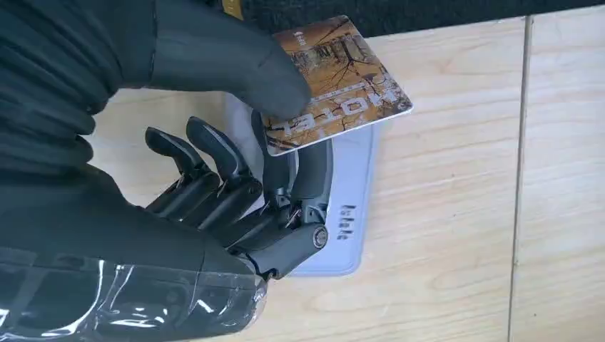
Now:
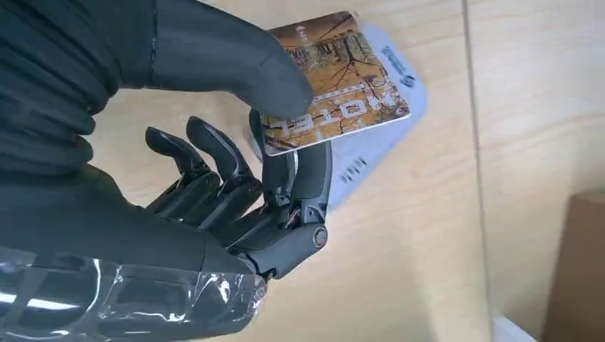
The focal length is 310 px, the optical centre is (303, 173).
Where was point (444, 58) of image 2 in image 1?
[499, 165]
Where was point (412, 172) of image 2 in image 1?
[439, 287]
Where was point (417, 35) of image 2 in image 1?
[469, 138]
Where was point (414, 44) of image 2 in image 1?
[464, 148]
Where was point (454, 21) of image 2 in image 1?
[519, 124]
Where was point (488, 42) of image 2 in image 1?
[559, 150]
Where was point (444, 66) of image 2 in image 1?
[497, 174]
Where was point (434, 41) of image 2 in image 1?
[489, 146]
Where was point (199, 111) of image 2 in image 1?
hidden
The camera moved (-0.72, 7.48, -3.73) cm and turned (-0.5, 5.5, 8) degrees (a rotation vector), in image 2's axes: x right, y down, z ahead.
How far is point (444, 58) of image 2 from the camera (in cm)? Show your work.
Match in image 1: (499, 165)
Lens distortion: small
Without the rotation = (499, 165) rotated by (0.5, -5.5, -8) degrees = (457, 139)
Shift in y = 139 - 58 = 81 px
Pixels from centre = 139 - 173 = -34 px
Depth = (focal length * move down - pixels from centre * move ahead) / shift = (310 * 7.48 - (-34) * (-3.73)) / 81 = (2318.8 - 126.82) / 81 = 2191.98 / 81 = 27.1 cm
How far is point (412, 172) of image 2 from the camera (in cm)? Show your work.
Match in image 1: (439, 287)
Lens distortion: small
Without the rotation = (439, 287) rotated by (0.5, -5.5, -8) degrees = (418, 262)
Shift in y = 262 - 172 = 90 px
Pixels from centre = 262 - 173 = 89 px
Depth = (focal length * move down - pixels from centre * move ahead) / shift = (310 * 7.48 - 89 * (-3.73)) / 90 = (2318.8 - (-331.97)) / 90 = 2650.77 / 90 = 29.5 cm
